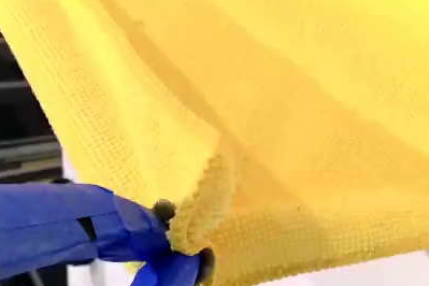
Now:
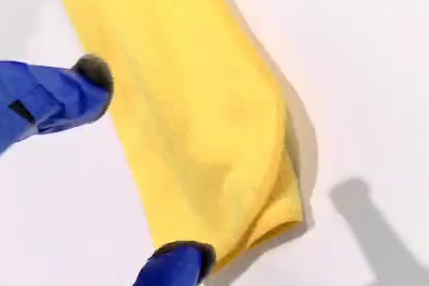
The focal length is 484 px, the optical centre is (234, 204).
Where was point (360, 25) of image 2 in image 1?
out of view
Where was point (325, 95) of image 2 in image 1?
out of view
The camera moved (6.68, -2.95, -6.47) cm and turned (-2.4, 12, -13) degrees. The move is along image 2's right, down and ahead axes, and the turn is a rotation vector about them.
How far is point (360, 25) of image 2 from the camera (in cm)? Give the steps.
Match in image 1: out of view, so can't triangulate
Depth: about 19.9 cm
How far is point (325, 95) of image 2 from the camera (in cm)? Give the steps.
Match in image 1: out of view, so can't triangulate
Depth: about 21.4 cm
